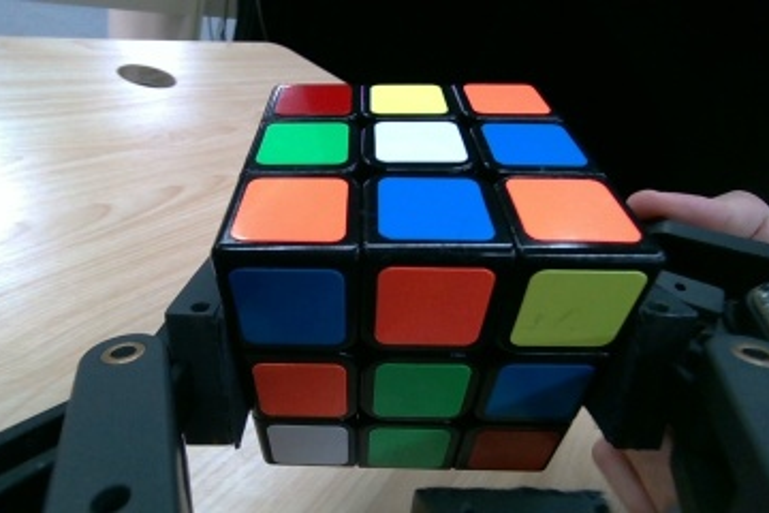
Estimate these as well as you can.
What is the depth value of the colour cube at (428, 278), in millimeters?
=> 66
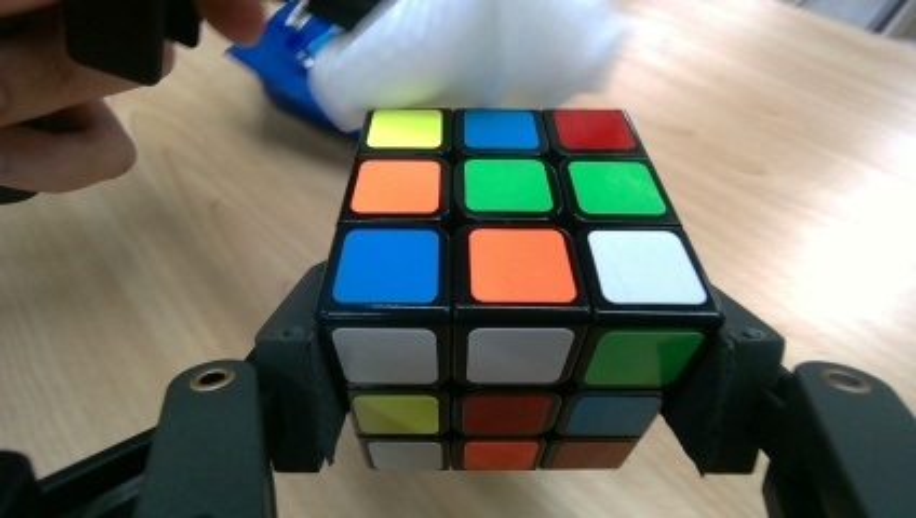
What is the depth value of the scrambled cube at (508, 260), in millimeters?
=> 74
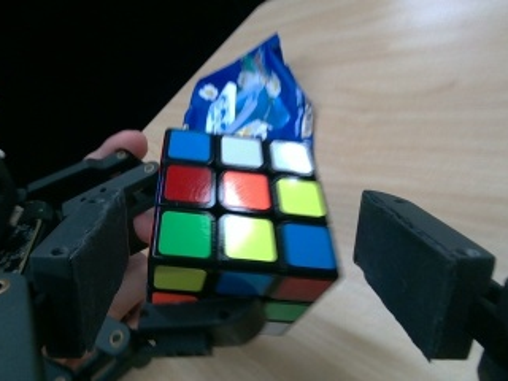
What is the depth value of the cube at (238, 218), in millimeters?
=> 105
